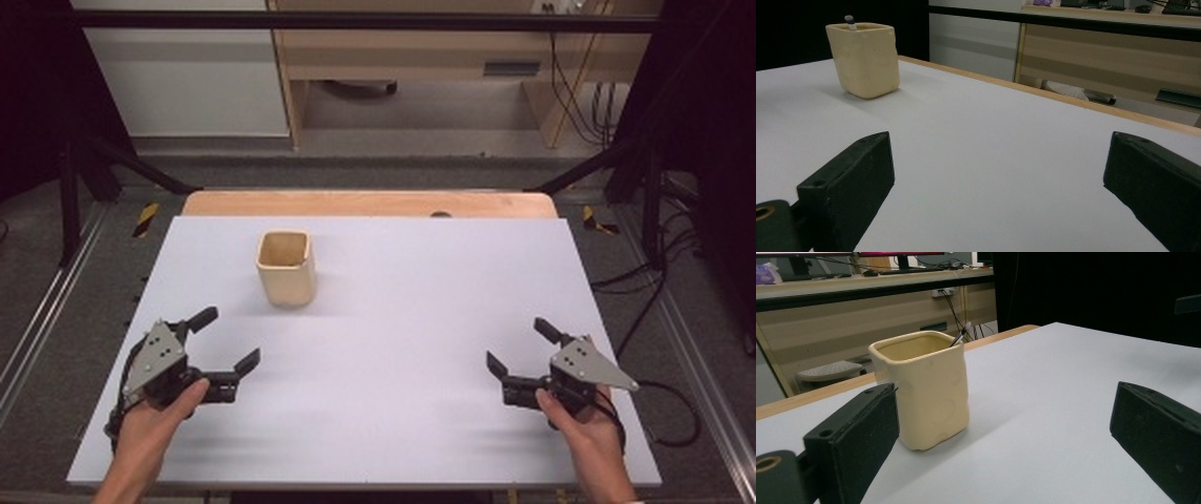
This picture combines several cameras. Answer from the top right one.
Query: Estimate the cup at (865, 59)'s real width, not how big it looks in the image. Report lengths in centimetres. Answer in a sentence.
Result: Side to side, the width of the cup at (865, 59) is about 10.1 cm.
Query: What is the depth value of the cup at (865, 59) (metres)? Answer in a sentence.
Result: The camera sees the cup at (865, 59) at a depth of 0.348 m.
